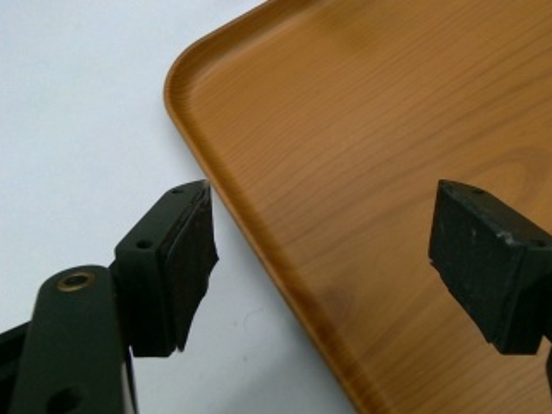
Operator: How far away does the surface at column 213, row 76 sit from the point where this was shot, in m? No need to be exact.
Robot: 0.19m from the camera.
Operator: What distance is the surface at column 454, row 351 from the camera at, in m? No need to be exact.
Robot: Depth: 0.12m.
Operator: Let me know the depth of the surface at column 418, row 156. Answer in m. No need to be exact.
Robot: It's 0.15m away.
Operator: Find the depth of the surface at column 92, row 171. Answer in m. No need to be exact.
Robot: Roughly 0.19m from the viewpoint.
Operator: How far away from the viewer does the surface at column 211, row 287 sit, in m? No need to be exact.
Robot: Maybe 0.15m.
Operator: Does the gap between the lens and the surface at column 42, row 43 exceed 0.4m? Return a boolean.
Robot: false
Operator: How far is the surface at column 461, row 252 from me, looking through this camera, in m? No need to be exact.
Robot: Looks like 0.09m.
